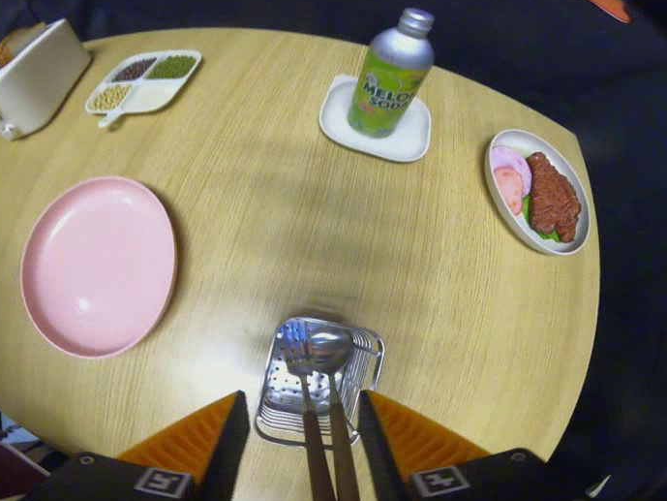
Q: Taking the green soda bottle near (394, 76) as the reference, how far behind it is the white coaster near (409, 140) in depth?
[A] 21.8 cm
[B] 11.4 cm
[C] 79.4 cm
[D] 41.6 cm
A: [B] 11.4 cm
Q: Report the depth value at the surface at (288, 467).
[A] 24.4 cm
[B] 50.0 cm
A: [A] 24.4 cm
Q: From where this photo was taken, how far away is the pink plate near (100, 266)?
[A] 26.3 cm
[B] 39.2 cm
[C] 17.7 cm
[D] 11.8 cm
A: [A] 26.3 cm
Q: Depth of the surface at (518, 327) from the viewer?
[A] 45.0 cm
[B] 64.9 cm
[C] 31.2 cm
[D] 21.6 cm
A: [C] 31.2 cm
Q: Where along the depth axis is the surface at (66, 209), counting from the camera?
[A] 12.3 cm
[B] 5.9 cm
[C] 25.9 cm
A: [C] 25.9 cm
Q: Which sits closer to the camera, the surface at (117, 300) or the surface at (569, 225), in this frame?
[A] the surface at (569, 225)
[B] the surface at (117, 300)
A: [B] the surface at (117, 300)
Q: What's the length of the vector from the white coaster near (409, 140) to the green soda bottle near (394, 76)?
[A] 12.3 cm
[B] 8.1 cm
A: [A] 12.3 cm
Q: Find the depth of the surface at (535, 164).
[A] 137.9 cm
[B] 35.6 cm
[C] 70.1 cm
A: [B] 35.6 cm
